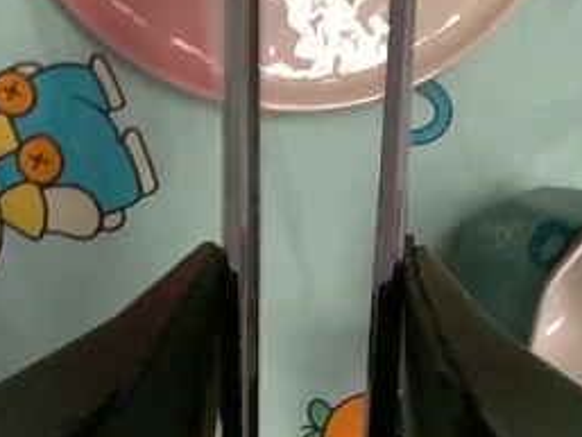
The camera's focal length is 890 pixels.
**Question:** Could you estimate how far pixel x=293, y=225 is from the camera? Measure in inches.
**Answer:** 13.1

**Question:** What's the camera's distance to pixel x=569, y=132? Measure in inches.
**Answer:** 13.5

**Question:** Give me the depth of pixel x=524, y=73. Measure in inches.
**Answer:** 13.2

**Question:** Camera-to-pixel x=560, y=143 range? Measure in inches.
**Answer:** 13.5

